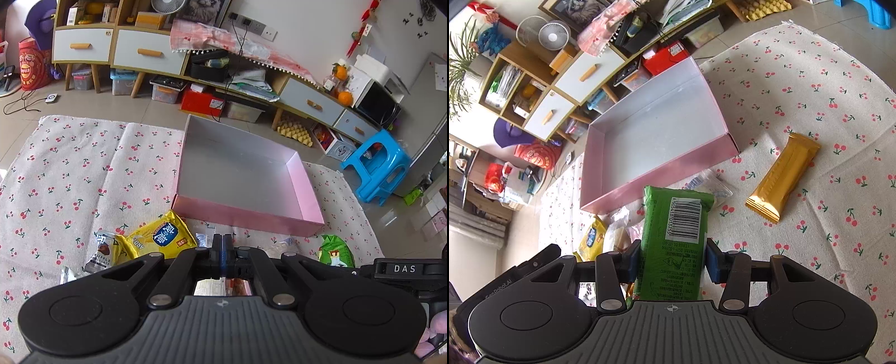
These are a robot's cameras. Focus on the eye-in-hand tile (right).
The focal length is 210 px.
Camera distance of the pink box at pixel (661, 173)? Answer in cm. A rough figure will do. 26 cm
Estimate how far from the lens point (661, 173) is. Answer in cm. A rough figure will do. 26 cm
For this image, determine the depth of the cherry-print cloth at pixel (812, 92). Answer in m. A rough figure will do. 0.20 m
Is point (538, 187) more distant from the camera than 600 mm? Yes
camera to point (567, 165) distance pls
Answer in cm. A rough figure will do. 125 cm
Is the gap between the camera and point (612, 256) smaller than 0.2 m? Yes
